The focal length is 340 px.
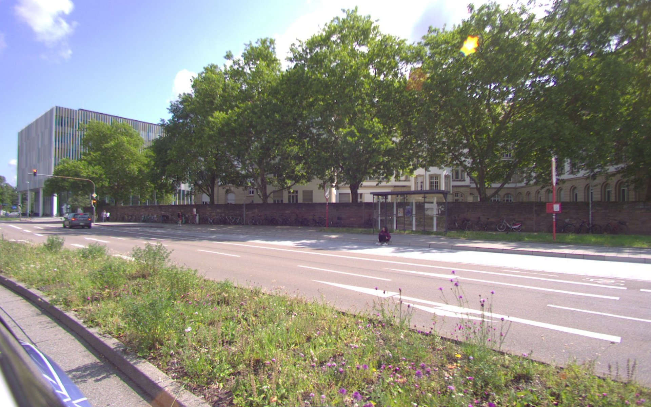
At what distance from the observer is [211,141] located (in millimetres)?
26626

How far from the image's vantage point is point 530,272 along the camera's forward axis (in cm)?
907

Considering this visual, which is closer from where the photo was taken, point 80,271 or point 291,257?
point 80,271

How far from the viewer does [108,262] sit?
8.34 meters

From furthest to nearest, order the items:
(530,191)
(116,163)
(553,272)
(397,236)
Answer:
(530,191) → (116,163) → (397,236) → (553,272)

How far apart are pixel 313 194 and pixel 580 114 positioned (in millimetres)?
29412

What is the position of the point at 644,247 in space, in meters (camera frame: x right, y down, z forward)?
(11.95, 1.60, 12.49)

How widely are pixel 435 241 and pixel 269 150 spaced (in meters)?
17.0

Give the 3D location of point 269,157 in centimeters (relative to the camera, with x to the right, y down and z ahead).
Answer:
(-426, -363, 2824)

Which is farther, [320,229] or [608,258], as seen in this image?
[320,229]

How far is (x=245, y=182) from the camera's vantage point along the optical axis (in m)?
37.3

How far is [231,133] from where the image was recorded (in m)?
27.7

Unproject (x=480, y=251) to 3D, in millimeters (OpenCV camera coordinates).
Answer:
(6442, 1922, 13635)

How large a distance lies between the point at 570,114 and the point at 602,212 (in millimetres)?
7932

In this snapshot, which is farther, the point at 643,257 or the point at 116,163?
the point at 116,163

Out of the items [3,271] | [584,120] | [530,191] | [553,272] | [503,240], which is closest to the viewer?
[3,271]

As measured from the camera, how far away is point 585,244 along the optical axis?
13654mm

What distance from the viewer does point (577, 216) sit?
24672 millimetres

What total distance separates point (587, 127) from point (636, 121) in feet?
9.06

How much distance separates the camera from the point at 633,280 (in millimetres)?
7975

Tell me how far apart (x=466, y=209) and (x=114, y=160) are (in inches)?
2000

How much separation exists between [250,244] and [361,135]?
413 inches

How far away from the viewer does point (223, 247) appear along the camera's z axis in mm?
15239
